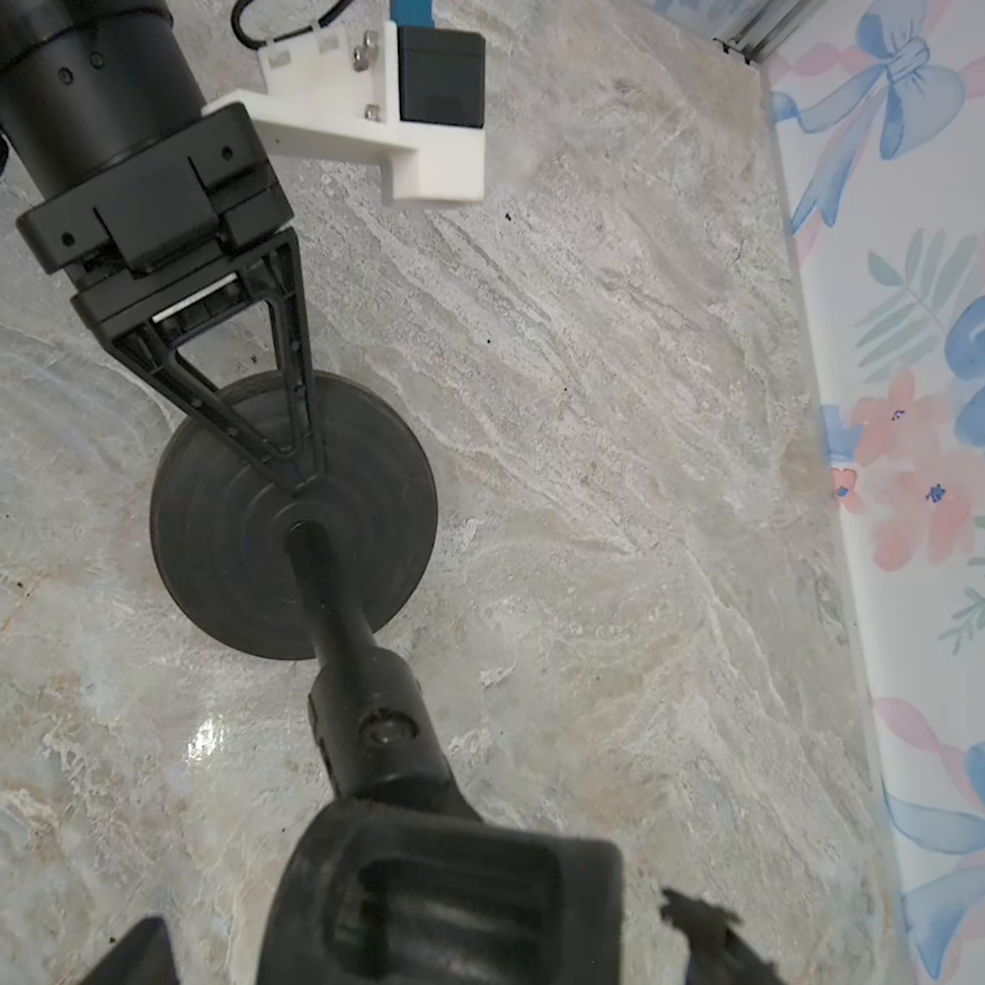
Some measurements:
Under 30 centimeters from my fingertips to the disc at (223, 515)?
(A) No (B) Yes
B
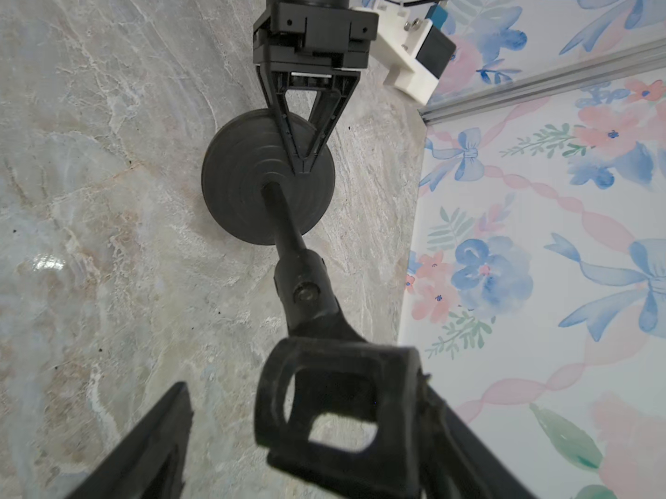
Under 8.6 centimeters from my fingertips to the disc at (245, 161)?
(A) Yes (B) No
B
